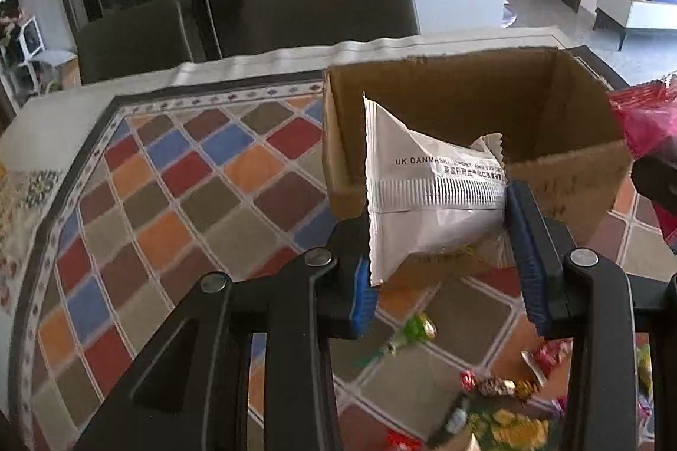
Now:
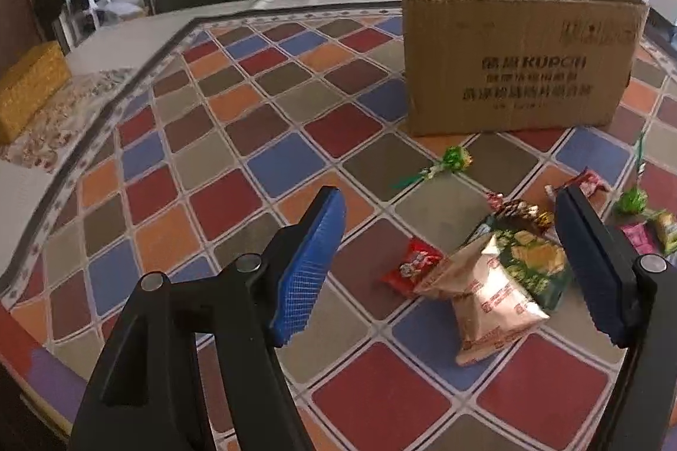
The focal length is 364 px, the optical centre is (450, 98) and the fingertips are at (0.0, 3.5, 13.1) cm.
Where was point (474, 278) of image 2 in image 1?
out of view
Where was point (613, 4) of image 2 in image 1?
[600, 149]
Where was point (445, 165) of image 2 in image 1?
[407, 337]
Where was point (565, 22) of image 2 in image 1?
[543, 183]
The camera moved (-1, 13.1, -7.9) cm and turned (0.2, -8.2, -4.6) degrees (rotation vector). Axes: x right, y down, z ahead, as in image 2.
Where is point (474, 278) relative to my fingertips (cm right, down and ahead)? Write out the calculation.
Match in image 1: out of view, so can't triangulate
Depth ≈ 20.3 cm
Right of the camera ≈ 1.5 cm
Down from the camera ≈ 11.1 cm
From the fingertips = (right, down, depth) - fingertips = (1.5, 11.1, 20.3) - (0.0, 3.5, 13.1) = (1.5, 7.6, 7.2) cm
Would closing now pinch that exact spot? no
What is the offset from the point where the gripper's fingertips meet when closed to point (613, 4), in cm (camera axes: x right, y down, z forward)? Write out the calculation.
Match in image 1: (600, 149)
Lens distortion: too large to triangulate
Depth ≈ 29.4 cm
Right of the camera ≈ 14.6 cm
Down from the camera ≈ -8.4 cm
From the fingertips = (right, down, depth) - fingertips = (14.6, -8.4, 29.4) - (0.0, 3.5, 13.1) = (14.6, -11.9, 16.3) cm
Would closing now pinch that exact spot? no
